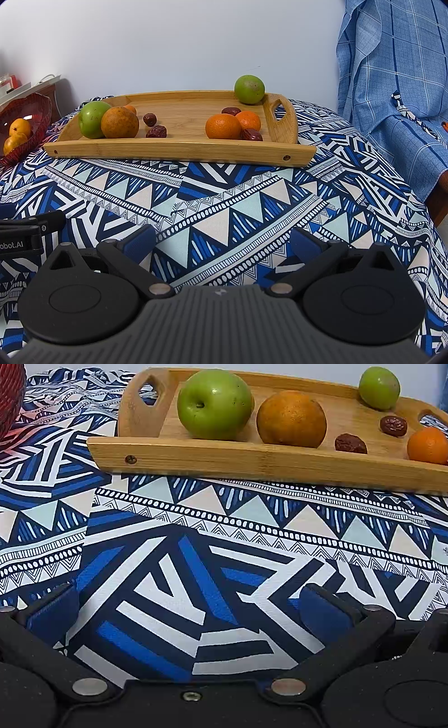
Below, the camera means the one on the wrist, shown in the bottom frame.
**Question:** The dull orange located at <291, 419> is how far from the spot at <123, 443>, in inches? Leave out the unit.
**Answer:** 4.5

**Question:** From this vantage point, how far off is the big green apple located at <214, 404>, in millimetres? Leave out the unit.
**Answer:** 221

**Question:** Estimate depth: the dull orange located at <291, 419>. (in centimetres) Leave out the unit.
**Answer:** 21.4

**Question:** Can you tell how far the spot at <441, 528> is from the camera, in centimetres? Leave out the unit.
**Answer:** 21.3

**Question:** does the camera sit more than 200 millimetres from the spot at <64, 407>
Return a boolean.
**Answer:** True

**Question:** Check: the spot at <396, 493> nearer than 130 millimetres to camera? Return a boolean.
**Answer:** False

